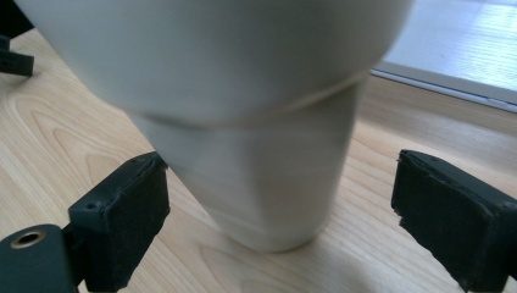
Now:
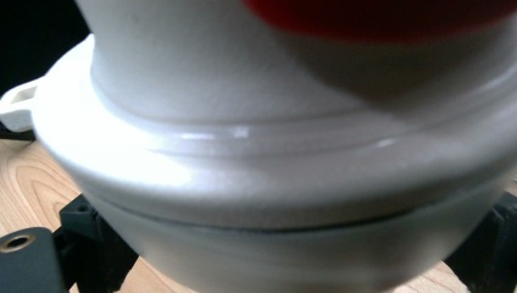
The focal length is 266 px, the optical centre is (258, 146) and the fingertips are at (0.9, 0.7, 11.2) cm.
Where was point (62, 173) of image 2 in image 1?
[60, 104]
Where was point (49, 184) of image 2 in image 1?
[48, 114]
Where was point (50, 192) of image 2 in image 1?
[49, 120]
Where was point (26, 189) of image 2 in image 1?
[26, 118]
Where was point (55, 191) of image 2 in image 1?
[54, 119]
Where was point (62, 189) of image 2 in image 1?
[61, 118]
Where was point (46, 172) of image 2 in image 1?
[45, 104]
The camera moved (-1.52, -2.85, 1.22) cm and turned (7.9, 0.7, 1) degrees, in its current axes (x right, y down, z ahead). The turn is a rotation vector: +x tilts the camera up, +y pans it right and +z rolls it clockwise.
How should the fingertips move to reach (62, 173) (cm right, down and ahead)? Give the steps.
Same point in image 1: (60, 104)
Lens distortion: small
With the camera's turn undone = (60, 104) rotated by (-7.9, -0.7, -1) degrees = (57, 144)
Parallax in y = 144 − 173 = -29 px
Pixels from centre = 144 − 146 = -2 px
Depth = (focal length × move down − pixels from centre × move ahead) / parallax = (266 × (-2.85) − (-2) × 1.22) / (-29) = (-758.1 − (-2.44)) / (-29) = -755.66 / (-29) = 26.1 cm
Right of the camera ≈ -19.4 cm
Down from the camera ≈ 2.8 cm
From the fingertips = (right, down, depth) − fingertips = (-19.4, 2.8, 26.1) − (0.9, 0.7, 11.2) = (-20.3, 2.1, 14.9) cm
Between the fingers? no
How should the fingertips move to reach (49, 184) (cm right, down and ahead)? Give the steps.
Same point in image 1: (48, 114)
Lens distortion: small
With the camera's turn undone = (48, 114) rotated by (-7.9, -0.7, -1) degrees = (44, 154)
Parallax in y = 154 − 184 = -30 px
Pixels from centre = 154 − 146 = 8 px
Depth = (focal length × move down − pixels from centre × move ahead) / parallax = (266 × (-2.85) − 8 × 1.22) / (-30) = (-758.1 − 9.76) / (-30) = -767.86 / (-30) = 25.6 cm
Right of the camera ≈ -20.3 cm
Down from the camera ≈ 3.8 cm
From the fingertips = (right, down, depth) − fingertips = (-20.3, 3.8, 25.6) − (0.9, 0.7, 11.2) = (-21.2, 3.1, 14.4) cm
Between the fingers? no
